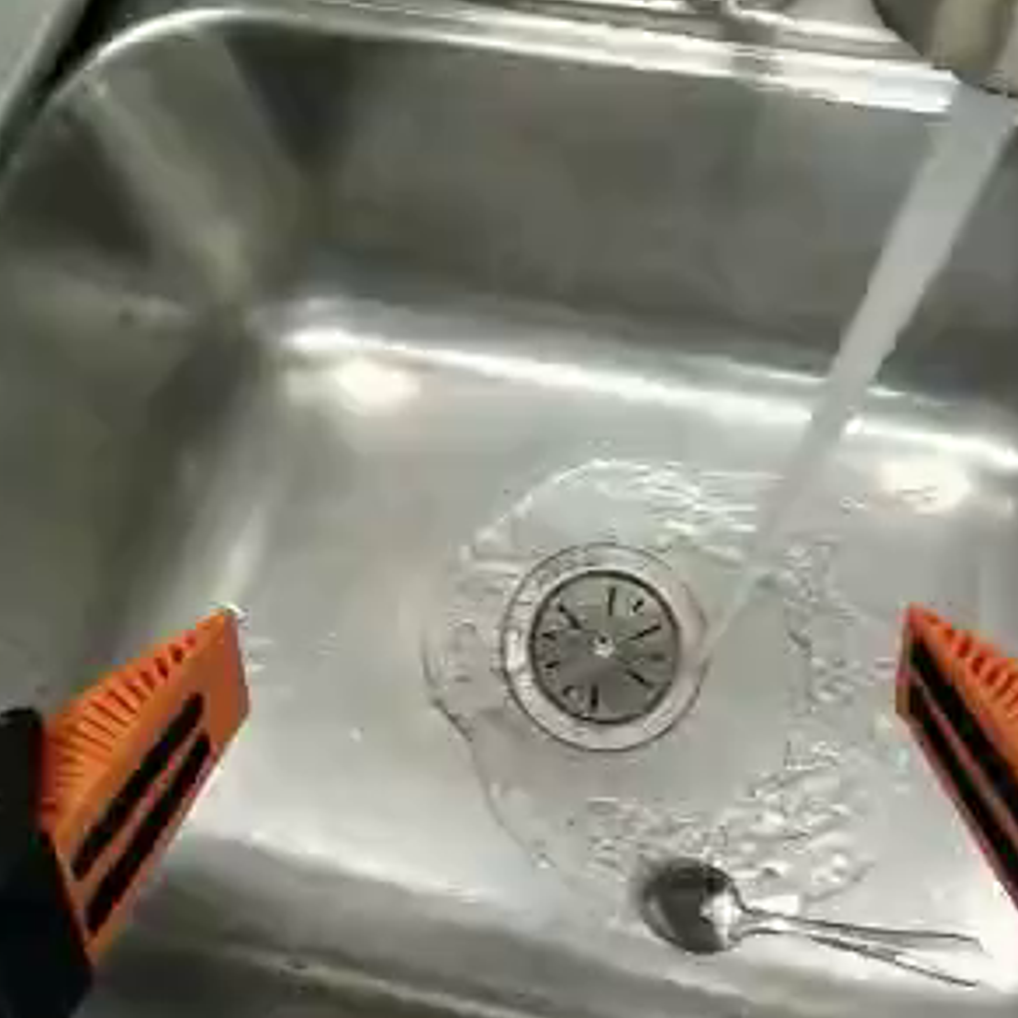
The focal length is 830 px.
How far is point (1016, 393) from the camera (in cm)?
43.1
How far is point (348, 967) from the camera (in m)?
0.396
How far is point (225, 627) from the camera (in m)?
0.176
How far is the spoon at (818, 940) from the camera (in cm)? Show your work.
True size ≈ 16.1 cm
Edge pixels: (642, 892), (976, 984)
Apparent size = √((976 - 642)² + (984 - 892)²) = 346 px
Distance = focal length × true size / apparent size = 830 × 16.1 / 346 = 38.6 cm
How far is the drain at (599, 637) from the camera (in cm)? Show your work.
True size ≈ 10.6 cm
Edge pixels: (599, 547), (599, 746)
Apparent size = 746 - 547 = 199 px
Distance = focal length × true size / apparent size = 830 × 10.6 / 199 = 44.2 cm
